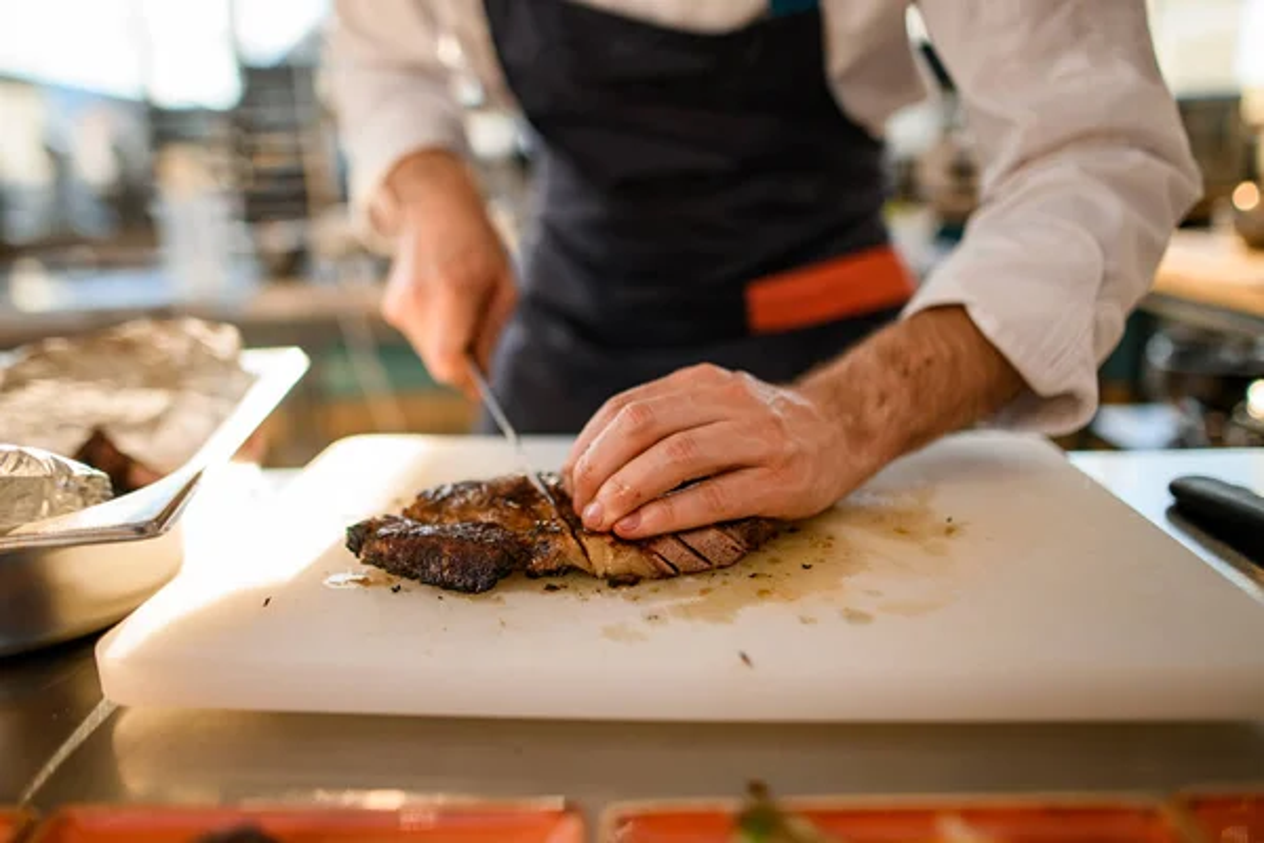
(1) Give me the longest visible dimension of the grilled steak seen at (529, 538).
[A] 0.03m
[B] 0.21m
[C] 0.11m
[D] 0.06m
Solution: [B]
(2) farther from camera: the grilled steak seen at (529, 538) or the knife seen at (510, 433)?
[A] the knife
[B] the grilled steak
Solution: [A]
